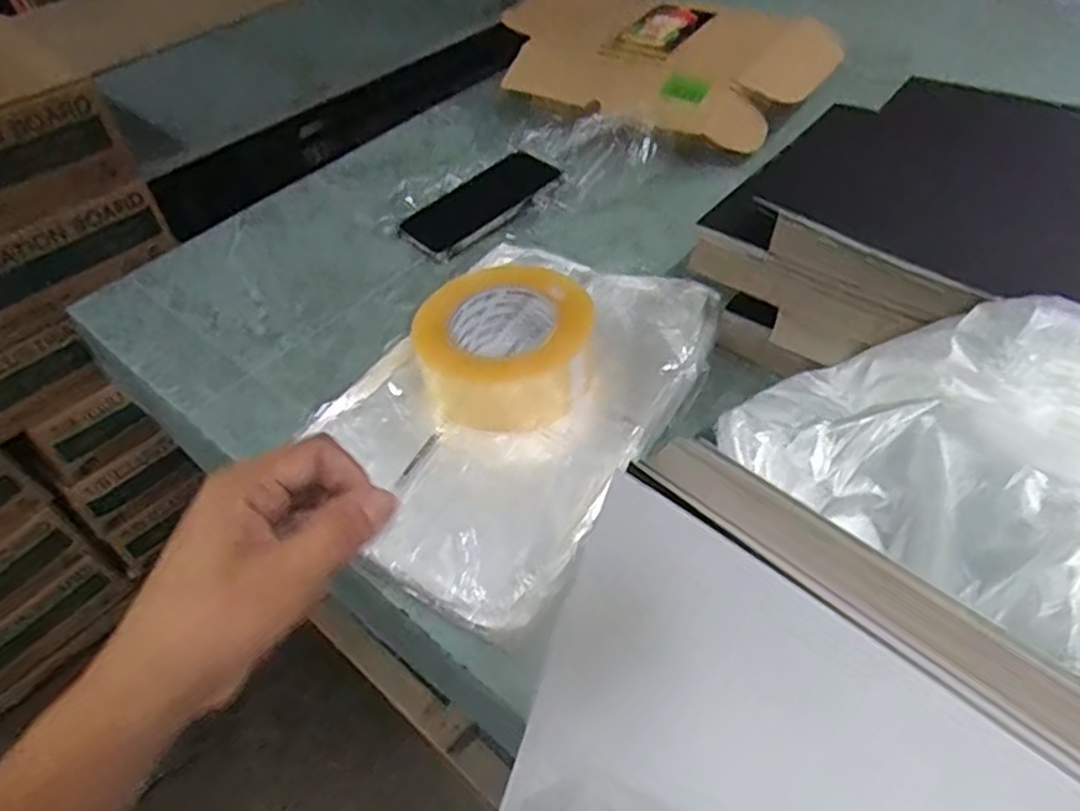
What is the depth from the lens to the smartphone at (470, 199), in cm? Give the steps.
Edges: (415, 246), (547, 162)
Physical size across the view ≈ 15.7 cm
Size in pixels = √((547 − 415)² + (246 − 162)²) = 156 px
Focal length ≈ 720 px
Depth = focal length × physical size ÷ size in pixels = 720 × 15.7 ÷ 156 = 72.5 cm
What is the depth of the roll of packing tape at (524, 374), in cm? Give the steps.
Edges: (409, 333), (591, 333)
Physical size across the view ≈ 13.5 cm
Size in pixels = 591 − 409 = 182 px
Depth = focal length × physical size ÷ size in pixels = 720 × 13.5 ÷ 182 = 53.4 cm
